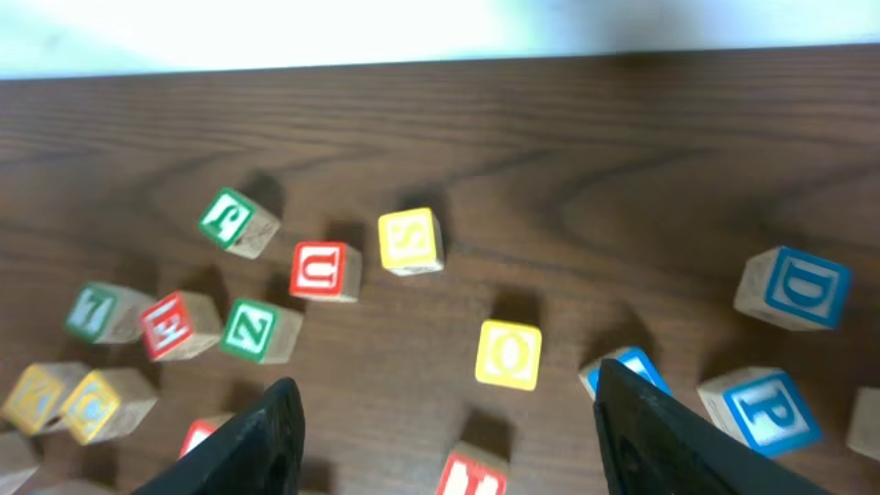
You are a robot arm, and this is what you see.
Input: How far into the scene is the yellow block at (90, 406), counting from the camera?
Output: 25.4 centimeters
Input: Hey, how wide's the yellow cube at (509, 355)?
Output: 2.9 centimeters
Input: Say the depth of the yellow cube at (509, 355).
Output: 22.0 centimeters
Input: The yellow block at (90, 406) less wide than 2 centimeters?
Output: nope
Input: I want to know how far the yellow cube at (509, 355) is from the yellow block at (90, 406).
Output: 24.1 centimeters
